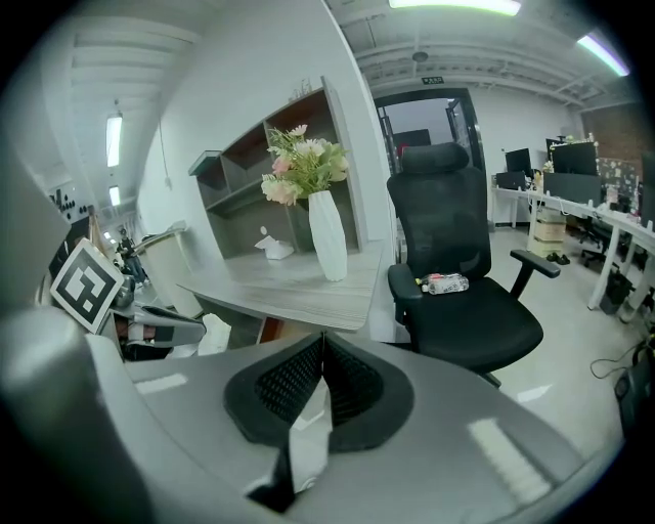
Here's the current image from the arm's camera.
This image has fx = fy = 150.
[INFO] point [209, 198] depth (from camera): 79.2 cm
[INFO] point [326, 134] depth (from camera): 49.3 cm
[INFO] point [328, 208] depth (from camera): 32.1 cm
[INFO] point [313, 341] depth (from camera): 9.1 cm
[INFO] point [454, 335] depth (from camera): 38.2 cm
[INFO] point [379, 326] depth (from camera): 77.1 cm
